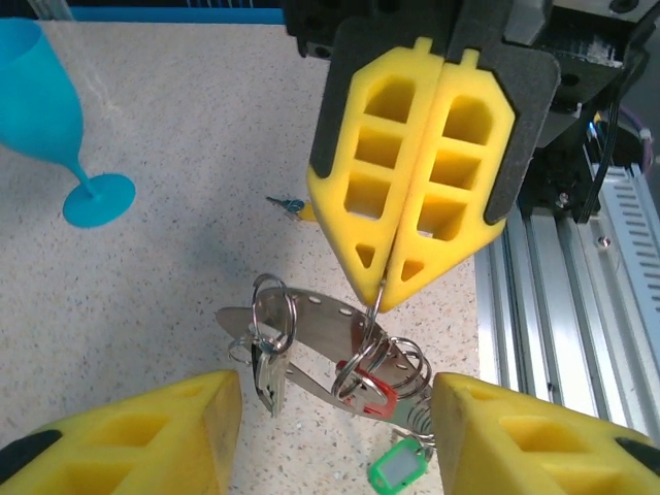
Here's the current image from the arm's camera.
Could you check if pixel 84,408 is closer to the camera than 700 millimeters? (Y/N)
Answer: Y
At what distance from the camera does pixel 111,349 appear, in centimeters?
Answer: That's 32.7 centimeters.
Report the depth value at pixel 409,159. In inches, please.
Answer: 3.7 inches, roughly.
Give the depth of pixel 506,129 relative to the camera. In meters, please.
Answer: About 0.092 meters.
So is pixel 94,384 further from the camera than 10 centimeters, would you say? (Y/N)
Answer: Y
